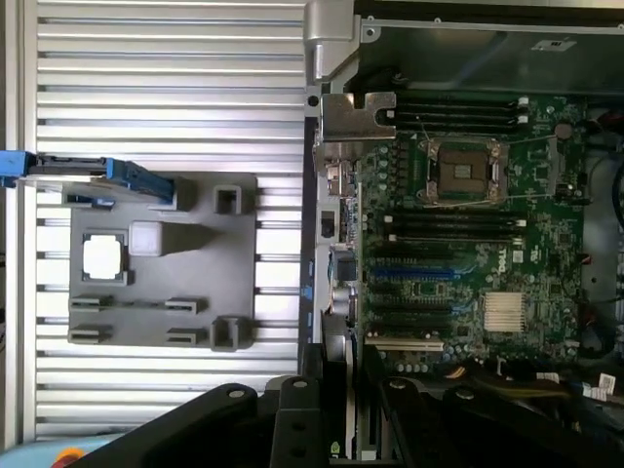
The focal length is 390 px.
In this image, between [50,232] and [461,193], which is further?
[50,232]

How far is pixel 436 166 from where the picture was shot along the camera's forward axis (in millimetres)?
432

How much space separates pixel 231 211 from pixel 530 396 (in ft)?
1.194

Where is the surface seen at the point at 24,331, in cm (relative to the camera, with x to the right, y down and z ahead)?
(-34.9, 11.4, 46.2)

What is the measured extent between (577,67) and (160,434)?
451 mm

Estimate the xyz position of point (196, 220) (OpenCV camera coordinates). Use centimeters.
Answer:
(-13.6, -2.1, 45.6)

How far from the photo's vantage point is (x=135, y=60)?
45.8cm

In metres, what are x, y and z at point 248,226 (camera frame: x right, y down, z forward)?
(-0.075, -0.014, 0.456)

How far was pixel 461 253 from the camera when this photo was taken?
435mm

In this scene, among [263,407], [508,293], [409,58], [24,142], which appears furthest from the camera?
[24,142]

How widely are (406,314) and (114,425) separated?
376mm

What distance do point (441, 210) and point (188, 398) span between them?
373 mm

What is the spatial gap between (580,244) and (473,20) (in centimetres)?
29.3

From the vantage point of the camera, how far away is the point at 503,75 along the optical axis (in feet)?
1.281

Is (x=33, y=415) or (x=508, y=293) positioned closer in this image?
(x=508, y=293)

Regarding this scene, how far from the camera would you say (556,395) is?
37.6 cm

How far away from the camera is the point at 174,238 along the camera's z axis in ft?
1.173

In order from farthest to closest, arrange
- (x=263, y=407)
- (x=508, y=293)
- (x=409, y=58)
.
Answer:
(x=508, y=293), (x=409, y=58), (x=263, y=407)

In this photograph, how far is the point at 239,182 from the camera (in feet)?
1.494

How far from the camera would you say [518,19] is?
285mm

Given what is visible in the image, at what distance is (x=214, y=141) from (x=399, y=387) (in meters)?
0.411

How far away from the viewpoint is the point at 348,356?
13.3 centimetres
